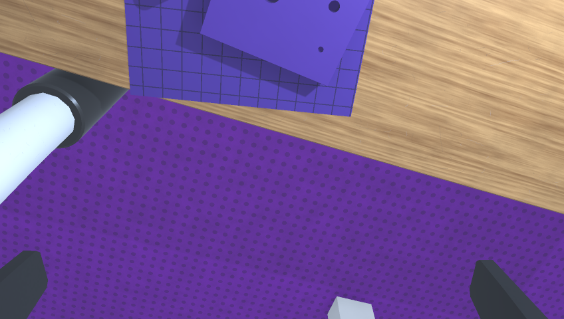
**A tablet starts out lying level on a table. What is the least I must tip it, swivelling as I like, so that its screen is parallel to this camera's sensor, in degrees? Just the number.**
28

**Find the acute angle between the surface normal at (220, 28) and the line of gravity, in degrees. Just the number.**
0

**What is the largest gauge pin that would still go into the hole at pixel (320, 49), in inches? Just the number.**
0.3

